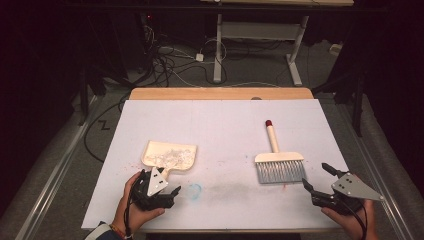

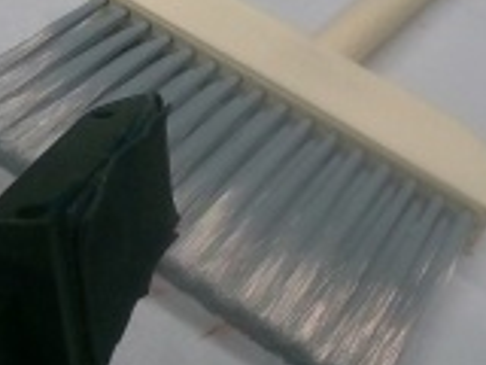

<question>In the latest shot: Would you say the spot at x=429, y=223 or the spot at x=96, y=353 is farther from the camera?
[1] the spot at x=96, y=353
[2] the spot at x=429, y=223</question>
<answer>[2] the spot at x=429, y=223</answer>
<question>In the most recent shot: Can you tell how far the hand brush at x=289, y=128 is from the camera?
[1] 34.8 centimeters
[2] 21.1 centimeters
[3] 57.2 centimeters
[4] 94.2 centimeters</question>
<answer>[2] 21.1 centimeters</answer>
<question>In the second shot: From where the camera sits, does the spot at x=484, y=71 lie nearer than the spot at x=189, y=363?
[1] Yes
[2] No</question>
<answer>[2] No</answer>
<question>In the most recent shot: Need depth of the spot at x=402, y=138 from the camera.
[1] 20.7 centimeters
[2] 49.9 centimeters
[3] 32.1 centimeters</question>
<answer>[1] 20.7 centimeters</answer>
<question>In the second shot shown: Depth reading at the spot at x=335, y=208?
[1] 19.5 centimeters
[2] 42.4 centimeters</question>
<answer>[1] 19.5 centimeters</answer>
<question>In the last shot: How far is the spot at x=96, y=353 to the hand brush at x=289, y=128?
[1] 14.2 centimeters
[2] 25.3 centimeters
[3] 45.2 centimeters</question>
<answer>[1] 14.2 centimeters</answer>
